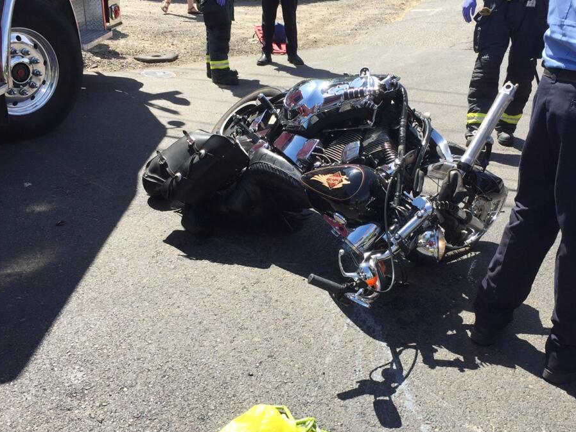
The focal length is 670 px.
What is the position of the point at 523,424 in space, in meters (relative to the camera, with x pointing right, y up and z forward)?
(1.04, -0.92, 2.88)

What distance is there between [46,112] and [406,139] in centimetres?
352

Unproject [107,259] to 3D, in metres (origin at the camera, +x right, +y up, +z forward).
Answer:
(-1.11, -0.27, 4.22)

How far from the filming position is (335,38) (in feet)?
37.8

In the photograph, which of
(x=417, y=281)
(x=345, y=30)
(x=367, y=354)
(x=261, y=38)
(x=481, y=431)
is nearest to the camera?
(x=481, y=431)

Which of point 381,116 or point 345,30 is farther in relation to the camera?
point 345,30

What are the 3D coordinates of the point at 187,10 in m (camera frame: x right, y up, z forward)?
(-1.92, 3.92, 13.19)

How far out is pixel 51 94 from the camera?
617 cm

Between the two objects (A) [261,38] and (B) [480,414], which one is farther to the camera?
(A) [261,38]

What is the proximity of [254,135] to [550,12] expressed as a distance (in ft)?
7.30

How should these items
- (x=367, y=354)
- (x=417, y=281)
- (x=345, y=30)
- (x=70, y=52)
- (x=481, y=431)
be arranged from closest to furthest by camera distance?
(x=481, y=431)
(x=367, y=354)
(x=417, y=281)
(x=70, y=52)
(x=345, y=30)

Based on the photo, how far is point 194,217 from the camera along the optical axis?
14.4 ft

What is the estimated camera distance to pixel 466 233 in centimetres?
396

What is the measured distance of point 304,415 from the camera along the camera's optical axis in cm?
293

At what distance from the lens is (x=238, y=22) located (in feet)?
40.7

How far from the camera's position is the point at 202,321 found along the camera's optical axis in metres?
3.62

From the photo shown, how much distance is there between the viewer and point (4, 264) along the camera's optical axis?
4.11 m

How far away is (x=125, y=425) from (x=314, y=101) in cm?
223

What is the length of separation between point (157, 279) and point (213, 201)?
68 cm

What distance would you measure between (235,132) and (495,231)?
6.49 ft

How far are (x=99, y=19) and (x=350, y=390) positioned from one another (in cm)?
613

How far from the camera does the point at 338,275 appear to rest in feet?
13.5

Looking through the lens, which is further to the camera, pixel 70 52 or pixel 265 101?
pixel 70 52
